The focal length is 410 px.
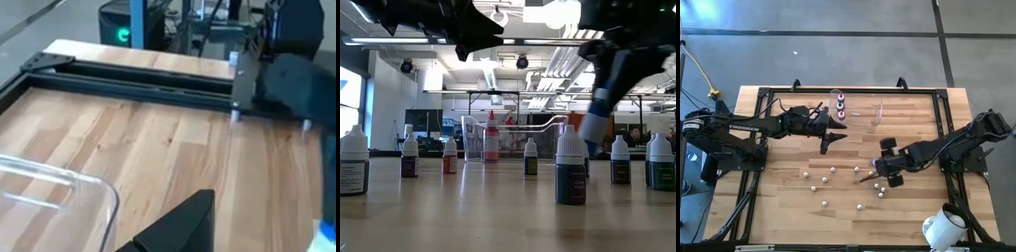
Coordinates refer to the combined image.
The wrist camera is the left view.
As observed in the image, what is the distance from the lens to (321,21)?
499 millimetres

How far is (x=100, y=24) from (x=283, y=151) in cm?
173.6

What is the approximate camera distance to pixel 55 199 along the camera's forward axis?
1.492ft

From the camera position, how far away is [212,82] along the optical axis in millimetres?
649

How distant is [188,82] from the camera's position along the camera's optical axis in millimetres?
654

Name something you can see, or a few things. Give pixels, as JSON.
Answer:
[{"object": "clear tub", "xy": [81, 191]}]

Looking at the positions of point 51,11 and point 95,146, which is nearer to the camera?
point 95,146

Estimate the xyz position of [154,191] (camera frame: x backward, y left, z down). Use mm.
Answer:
(-463, 14, 74)

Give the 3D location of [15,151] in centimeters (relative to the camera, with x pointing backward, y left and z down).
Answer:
(-52.6, 17.9, 3.2)

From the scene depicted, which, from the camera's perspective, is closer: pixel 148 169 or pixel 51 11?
pixel 148 169

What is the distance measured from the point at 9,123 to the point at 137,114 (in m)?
0.166

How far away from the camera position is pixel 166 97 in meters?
0.625

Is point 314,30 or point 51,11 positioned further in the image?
point 51,11

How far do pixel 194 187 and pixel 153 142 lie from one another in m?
0.102

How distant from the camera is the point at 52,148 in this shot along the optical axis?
0.531 meters

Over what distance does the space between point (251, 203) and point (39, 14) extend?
3.380 metres

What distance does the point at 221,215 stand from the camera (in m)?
0.431

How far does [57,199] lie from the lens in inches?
17.90
